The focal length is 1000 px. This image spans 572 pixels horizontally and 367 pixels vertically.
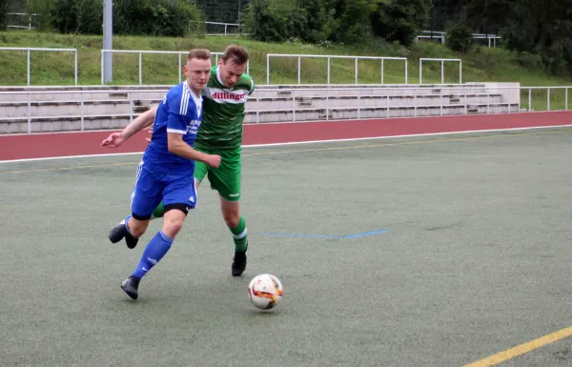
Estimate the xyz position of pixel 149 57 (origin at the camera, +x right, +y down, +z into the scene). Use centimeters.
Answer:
(-448, -412, 3288)

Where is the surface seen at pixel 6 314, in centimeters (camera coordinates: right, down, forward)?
(-177, 82, 634)

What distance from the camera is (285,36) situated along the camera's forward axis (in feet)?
150

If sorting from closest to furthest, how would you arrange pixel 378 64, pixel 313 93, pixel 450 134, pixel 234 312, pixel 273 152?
1. pixel 234 312
2. pixel 273 152
3. pixel 450 134
4. pixel 313 93
5. pixel 378 64

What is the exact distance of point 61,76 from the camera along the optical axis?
2986cm

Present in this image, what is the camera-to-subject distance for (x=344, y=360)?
5.27 meters

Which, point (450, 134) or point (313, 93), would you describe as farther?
point (313, 93)

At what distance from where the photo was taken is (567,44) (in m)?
59.1

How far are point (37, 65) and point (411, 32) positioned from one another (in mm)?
27554

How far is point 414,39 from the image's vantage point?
179ft

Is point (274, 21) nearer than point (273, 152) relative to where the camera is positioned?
No

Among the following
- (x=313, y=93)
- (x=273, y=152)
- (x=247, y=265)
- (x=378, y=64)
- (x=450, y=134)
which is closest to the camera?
(x=247, y=265)

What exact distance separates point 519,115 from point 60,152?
21.0 m

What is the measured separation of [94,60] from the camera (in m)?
32.2

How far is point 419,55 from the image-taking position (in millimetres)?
52719

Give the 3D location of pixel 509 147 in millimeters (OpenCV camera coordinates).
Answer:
(4927, -798, 22109)

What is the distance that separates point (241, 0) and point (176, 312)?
155 ft

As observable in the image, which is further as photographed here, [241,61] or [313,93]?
[313,93]

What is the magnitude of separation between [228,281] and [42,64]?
24.3m

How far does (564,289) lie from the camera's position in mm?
7125

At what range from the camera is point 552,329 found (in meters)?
5.95

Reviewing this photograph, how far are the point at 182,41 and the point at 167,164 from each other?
3282 centimetres

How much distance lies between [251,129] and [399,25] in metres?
28.3
